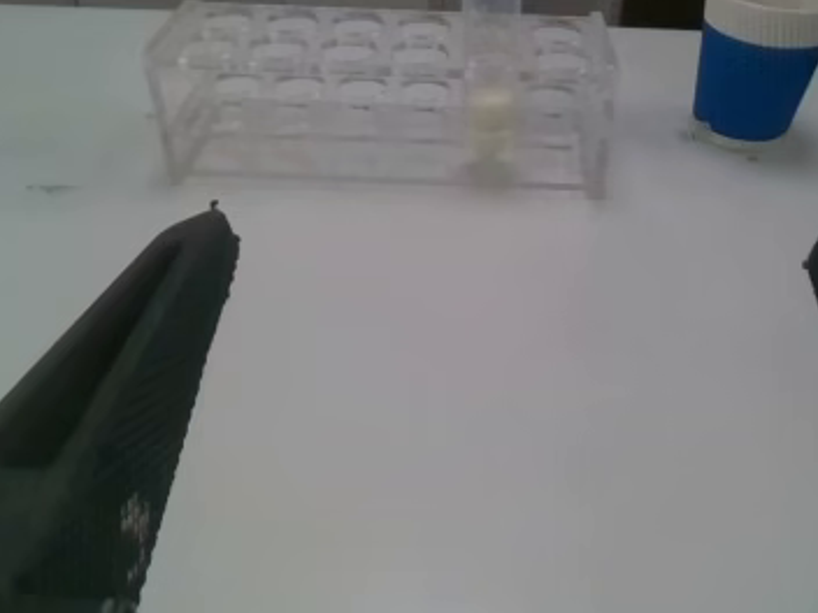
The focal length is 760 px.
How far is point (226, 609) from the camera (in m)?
0.23
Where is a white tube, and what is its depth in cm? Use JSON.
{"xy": [491, 70], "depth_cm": 38.7}
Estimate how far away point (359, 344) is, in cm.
32.4
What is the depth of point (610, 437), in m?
0.29
